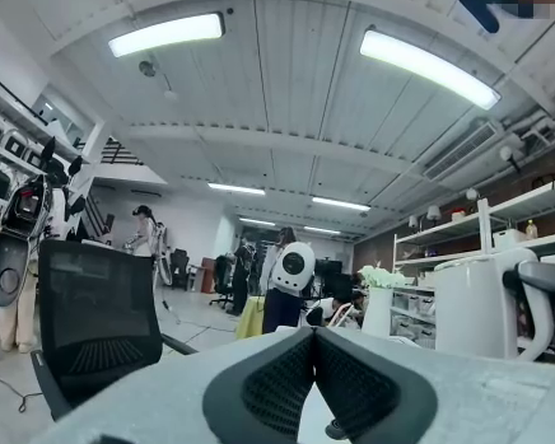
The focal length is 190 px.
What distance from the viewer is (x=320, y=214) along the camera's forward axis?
512.4cm

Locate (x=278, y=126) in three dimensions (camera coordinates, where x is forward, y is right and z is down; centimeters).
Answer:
(262.9, -2.2, -136.1)

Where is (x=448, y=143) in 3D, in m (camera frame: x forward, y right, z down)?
(1.878, 2.245, -1.132)

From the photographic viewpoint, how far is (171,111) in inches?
104.23

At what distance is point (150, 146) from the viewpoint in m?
3.670

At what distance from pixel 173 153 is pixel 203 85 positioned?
2.098 meters

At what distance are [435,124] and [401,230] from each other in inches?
124.95

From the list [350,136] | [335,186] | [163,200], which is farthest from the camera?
[163,200]

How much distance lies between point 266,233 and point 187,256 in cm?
225.4

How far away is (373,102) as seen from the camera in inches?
70.92

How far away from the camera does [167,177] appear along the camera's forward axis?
4.645 meters

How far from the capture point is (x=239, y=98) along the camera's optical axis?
2.256m

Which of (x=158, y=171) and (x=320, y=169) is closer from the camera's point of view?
(x=320, y=169)

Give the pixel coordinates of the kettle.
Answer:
(480, 307)

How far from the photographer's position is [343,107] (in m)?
2.018

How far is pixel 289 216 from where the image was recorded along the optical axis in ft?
17.304

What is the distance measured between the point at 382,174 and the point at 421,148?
934mm

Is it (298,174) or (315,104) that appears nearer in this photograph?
(315,104)
